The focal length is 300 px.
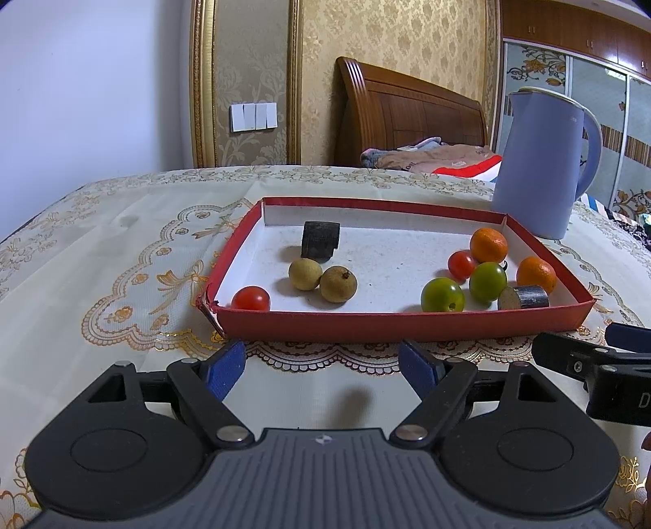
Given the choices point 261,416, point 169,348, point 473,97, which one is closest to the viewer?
point 261,416

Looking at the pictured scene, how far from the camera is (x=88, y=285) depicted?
23.8 centimetres

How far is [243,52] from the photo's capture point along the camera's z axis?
2.443 feet

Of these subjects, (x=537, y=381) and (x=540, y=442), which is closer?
(x=540, y=442)

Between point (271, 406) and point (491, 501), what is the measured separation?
0.139 m

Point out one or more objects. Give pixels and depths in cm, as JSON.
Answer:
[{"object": "small red tomato", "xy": [460, 264], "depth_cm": 25.7}, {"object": "blue kettle", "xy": [545, 162], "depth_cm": 34.5}, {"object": "red-rimmed tray", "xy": [407, 325], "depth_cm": 18.3}, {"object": "wooden headboard", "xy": [407, 118], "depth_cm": 135.7}, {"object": "dark cylinder", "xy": [320, 240], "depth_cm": 27.3}]

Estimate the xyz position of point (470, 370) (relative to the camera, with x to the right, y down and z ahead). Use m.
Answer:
(0.049, 0.033, 0.089)

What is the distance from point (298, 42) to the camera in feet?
2.746

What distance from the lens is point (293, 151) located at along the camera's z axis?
1048 mm

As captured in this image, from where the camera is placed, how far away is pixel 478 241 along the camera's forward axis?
0.934ft

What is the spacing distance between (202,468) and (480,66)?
119.07 inches

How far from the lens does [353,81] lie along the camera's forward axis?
3.450 feet

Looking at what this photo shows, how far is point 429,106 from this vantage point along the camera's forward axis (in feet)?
4.858

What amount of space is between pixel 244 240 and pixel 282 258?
40 mm

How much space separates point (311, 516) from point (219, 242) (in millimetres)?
294

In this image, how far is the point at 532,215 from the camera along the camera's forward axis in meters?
0.382

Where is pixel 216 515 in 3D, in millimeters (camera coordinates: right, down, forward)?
(-18, 41, 36)

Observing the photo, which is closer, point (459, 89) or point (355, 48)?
point (355, 48)
